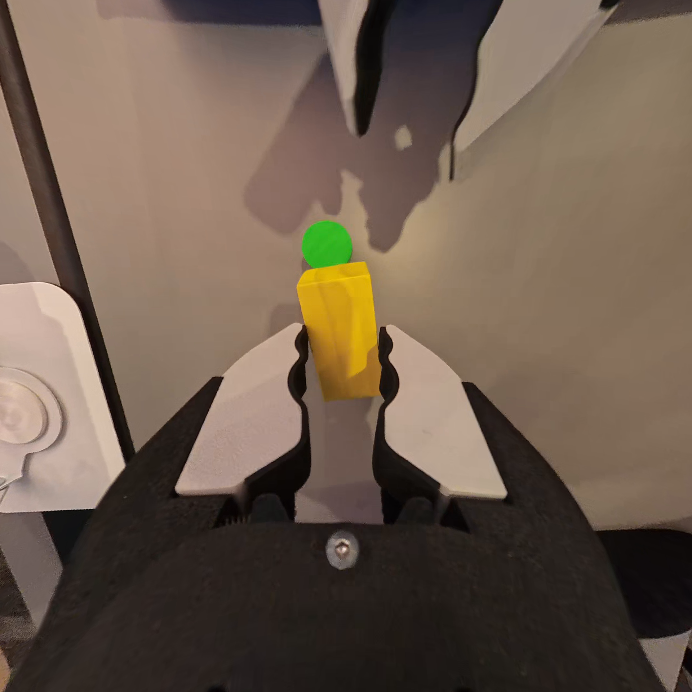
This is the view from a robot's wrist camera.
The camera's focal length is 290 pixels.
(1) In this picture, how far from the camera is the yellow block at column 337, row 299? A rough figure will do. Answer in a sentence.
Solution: The estimated depth of the yellow block at column 337, row 299 from the camera is 0.12 m.
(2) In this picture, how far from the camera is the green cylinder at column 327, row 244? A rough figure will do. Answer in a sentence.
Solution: The estimated depth of the green cylinder at column 327, row 244 from the camera is 0.18 m.
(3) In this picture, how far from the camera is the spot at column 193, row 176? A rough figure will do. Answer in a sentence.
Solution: The estimated depth of the spot at column 193, row 176 from the camera is 0.23 m.
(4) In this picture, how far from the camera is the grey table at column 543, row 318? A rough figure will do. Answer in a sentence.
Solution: The estimated depth of the grey table at column 543, row 318 from the camera is 0.25 m.
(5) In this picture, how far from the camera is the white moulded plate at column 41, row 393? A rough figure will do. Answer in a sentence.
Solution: The estimated depth of the white moulded plate at column 41, row 393 from the camera is 0.26 m.
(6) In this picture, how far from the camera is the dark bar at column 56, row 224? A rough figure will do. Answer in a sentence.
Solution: The estimated depth of the dark bar at column 56, row 224 from the camera is 0.24 m.
